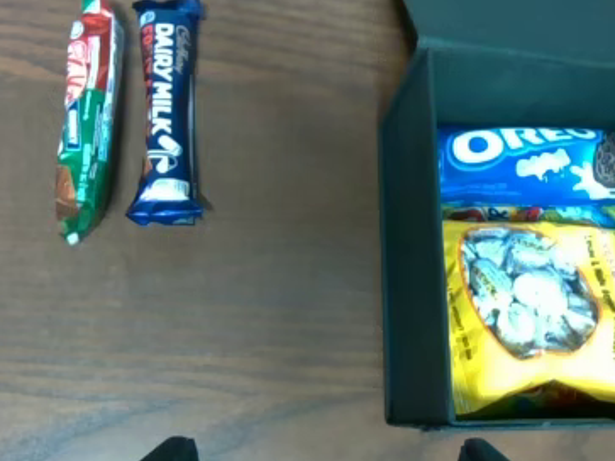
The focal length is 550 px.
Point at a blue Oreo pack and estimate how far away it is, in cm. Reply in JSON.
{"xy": [512, 166], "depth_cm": 30.4}
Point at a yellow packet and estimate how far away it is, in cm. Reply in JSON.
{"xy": [580, 311], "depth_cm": 26.9}
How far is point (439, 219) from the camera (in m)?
0.24
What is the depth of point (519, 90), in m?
0.30
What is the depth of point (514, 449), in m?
0.31
